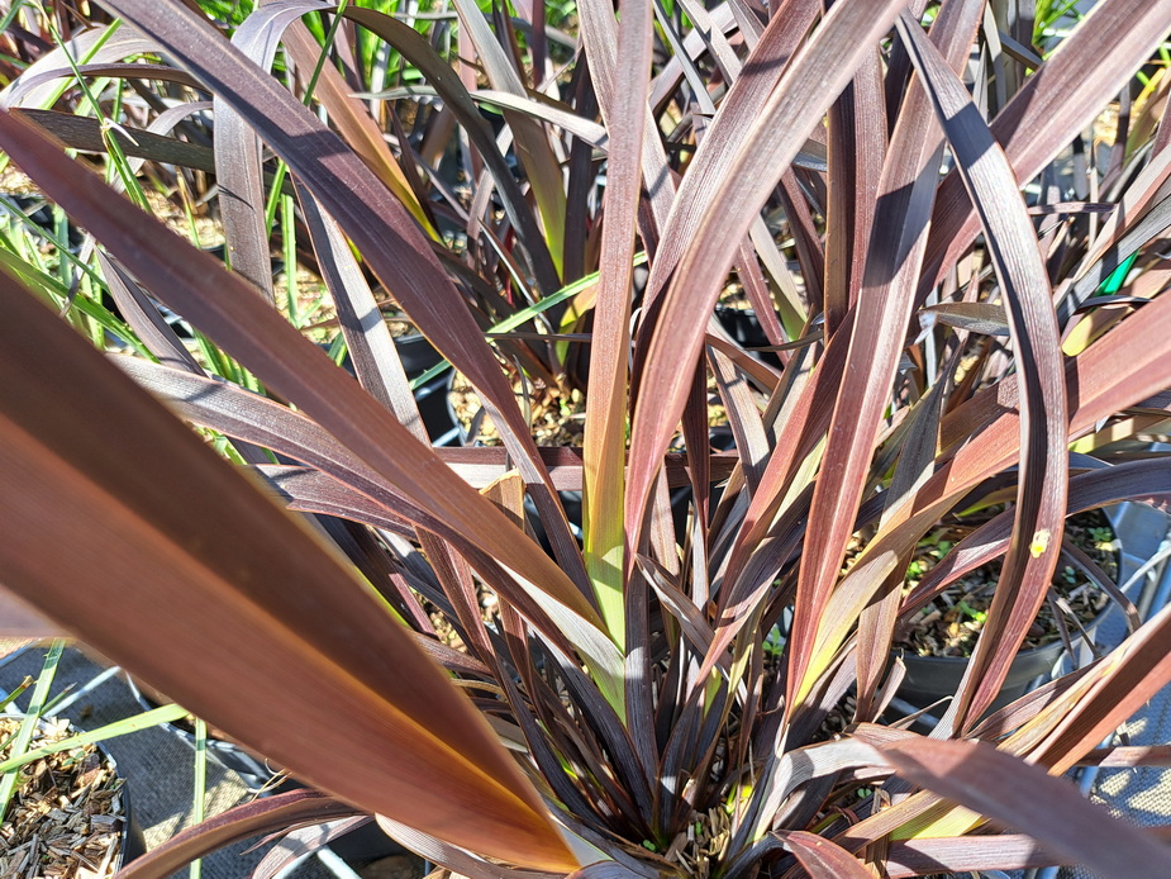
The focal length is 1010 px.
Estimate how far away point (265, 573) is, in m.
0.43
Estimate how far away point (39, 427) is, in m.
0.41
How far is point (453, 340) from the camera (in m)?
0.71
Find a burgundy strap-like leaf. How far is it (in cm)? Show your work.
Pixel: (1031, 370)
Endpoints: (904, 15), (995, 694)
Span in pixels = √((995 - 904)² + (694 - 15)²) = 685 px
Actual span ≈ 40.0 cm
Distance from the camera = focal length × actual span / span in pixels = 1010 × 40.0 / 685 = 59.0 cm
